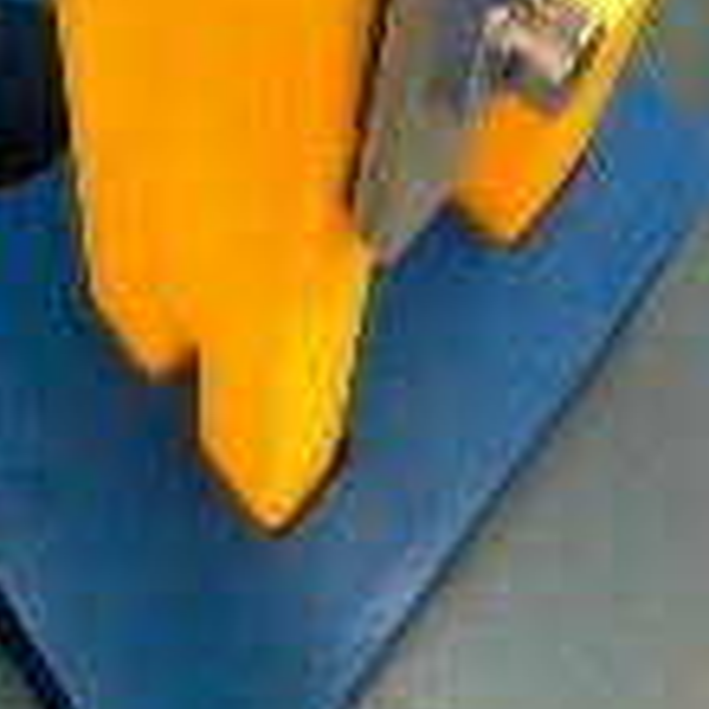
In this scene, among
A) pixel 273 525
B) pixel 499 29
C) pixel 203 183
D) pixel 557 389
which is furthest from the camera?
pixel 557 389

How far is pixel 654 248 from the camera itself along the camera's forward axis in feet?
0.755

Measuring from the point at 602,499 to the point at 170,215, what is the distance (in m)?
0.146

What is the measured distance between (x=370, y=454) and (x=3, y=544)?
0.071 metres

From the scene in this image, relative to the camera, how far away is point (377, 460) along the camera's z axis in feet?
0.658

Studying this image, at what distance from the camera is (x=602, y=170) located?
23.6 cm

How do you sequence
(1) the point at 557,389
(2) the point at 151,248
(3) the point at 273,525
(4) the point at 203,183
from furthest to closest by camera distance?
(1) the point at 557,389 → (3) the point at 273,525 → (2) the point at 151,248 → (4) the point at 203,183

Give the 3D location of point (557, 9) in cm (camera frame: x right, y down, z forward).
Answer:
(2.1, -2.7, 11.0)

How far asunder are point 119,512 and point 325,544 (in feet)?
0.127

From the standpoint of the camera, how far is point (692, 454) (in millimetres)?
272

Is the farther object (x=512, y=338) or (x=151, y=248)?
(x=512, y=338)

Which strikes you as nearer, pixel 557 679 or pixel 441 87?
pixel 441 87

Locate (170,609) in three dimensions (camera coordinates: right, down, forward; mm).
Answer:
(-33, 34, 183)

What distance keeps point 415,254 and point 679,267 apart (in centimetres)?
10.5

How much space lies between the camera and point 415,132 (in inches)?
4.66

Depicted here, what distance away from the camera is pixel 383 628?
7.42 inches

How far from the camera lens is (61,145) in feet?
0.855

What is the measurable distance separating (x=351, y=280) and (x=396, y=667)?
0.346ft

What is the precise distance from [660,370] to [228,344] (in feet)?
0.501

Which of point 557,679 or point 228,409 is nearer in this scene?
point 228,409

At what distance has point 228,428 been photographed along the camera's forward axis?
0.180 metres

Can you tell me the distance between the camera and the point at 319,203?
0.130 meters

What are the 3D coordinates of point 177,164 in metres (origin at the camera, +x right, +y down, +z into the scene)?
(-0.026, -0.021, 0.144)
